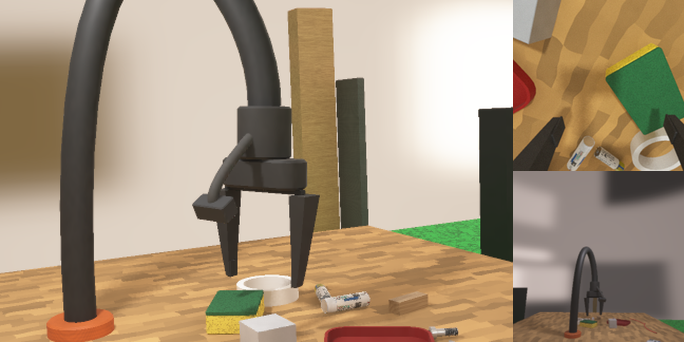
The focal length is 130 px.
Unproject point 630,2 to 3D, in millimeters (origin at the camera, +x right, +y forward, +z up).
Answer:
(35, 137, 89)

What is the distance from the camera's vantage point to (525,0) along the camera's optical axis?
10.3cm

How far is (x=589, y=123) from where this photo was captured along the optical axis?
21.6 cm

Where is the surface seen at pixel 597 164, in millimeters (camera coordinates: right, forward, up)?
(0, 262, -156)

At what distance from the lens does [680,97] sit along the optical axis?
0.148 metres

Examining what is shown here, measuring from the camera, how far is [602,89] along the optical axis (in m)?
0.187

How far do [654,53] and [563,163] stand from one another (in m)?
0.260

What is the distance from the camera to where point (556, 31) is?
0.515 ft

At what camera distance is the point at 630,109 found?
0.160 meters

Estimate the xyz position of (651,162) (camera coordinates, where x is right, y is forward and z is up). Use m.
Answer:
(0.102, 0.238, -0.147)

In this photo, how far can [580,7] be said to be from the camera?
0.473ft

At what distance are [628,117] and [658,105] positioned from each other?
6.3cm

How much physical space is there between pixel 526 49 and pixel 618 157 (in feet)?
0.774

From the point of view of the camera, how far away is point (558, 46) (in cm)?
16.5

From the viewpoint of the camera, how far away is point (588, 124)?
0.712 feet
